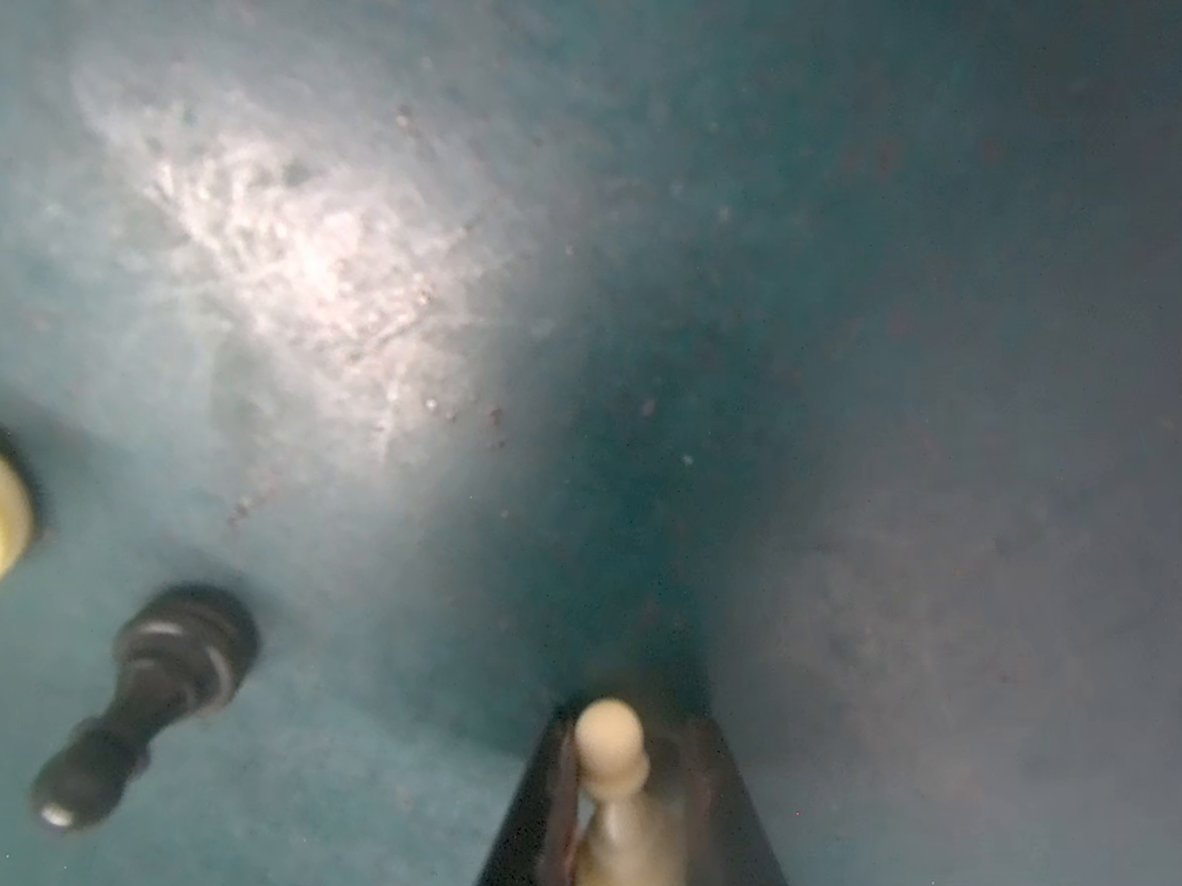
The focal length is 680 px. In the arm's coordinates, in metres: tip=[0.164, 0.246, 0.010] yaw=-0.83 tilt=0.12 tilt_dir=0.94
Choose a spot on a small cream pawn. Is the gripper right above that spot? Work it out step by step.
Small cream pawn: pixel (615, 845)
Where the gripper would land: (611, 769)
Error right in the picture: about 0.000 m
Error up in the picture: about -0.010 m
Picture right, in the arm's axes = (cos(yaw), sin(yaw)) = (cos(-0.83), sin(-0.83)) = (0.675, -0.738)
Picture up, in the arm's axes = (-sin(yaw), cos(yaw)) = (0.738, 0.675)
Move = error right * picture right + error up * picture up = 0.000 * (0.675, -0.738) + (-0.010) * (0.738, 0.675) = (-0.007, -0.007) m
Target = tip + move = (0.164, 0.246) + (-0.007, -0.007) = (0.157, 0.239) m
Length of the move = sqrt((-0.007)^2 + (-0.007)^2) = 0.010 m
Lined up (within 0.02 m)? 0.010 < 0.02, so yes
